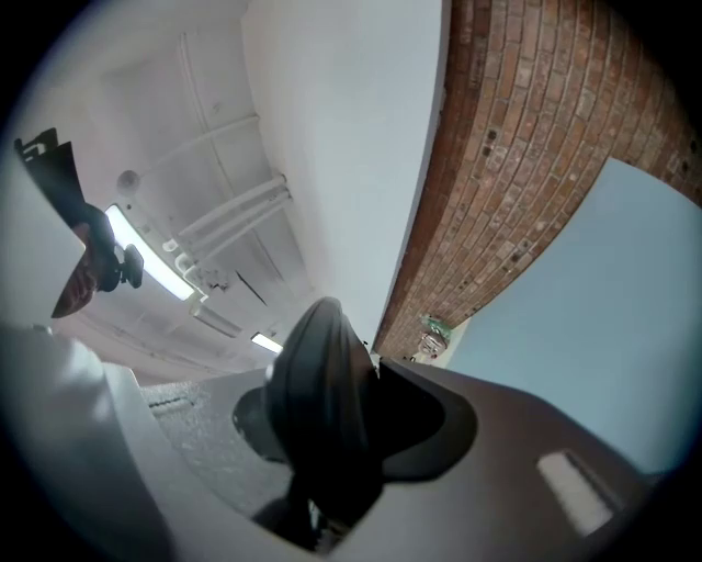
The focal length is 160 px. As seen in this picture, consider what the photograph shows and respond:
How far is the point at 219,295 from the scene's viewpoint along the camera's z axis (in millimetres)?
1628

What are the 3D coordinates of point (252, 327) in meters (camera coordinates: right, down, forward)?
(-1.639, 0.841, 2.381)

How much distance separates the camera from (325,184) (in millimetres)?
1088

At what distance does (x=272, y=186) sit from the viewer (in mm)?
1376

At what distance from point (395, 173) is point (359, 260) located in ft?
2.74

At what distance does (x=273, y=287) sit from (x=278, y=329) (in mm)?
1134

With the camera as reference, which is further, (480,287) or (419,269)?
(419,269)

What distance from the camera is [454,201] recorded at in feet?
2.26

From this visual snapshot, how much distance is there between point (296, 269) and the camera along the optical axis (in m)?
2.77

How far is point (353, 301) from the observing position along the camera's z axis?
2224mm

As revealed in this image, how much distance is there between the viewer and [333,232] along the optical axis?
1.43m

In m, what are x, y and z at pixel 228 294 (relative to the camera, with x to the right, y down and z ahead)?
(-1.510, 0.229, 1.716)

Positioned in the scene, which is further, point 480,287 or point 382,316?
point 382,316

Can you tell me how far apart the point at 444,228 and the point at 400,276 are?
2.033ft

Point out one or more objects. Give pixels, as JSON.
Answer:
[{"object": "calculator", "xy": [319, 406]}, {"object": "table", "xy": [614, 319]}]

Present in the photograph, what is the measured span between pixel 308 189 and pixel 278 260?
1442mm

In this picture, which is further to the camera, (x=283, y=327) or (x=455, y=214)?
(x=283, y=327)

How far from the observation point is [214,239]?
123.2cm
